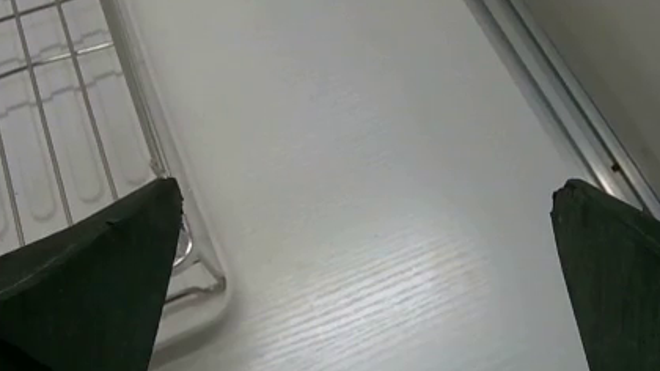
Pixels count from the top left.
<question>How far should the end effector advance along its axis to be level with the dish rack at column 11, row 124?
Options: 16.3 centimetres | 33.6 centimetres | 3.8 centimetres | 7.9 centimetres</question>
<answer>16.3 centimetres</answer>
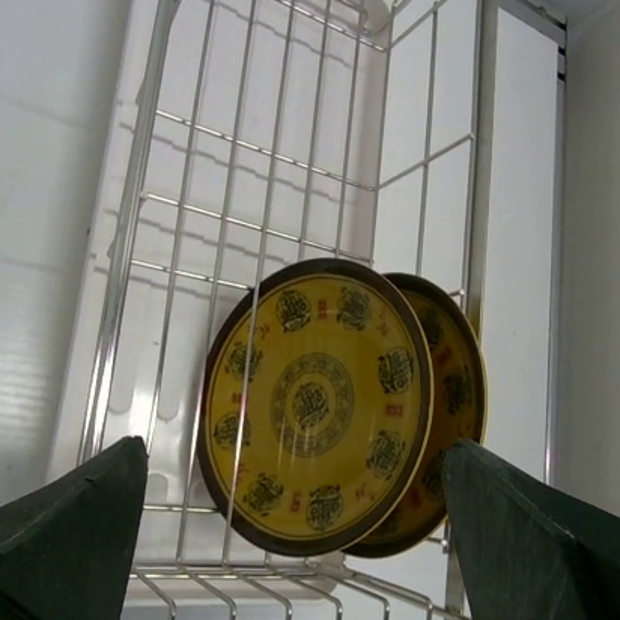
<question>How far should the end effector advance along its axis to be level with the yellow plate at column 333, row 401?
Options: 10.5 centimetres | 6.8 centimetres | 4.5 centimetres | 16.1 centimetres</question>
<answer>10.5 centimetres</answer>
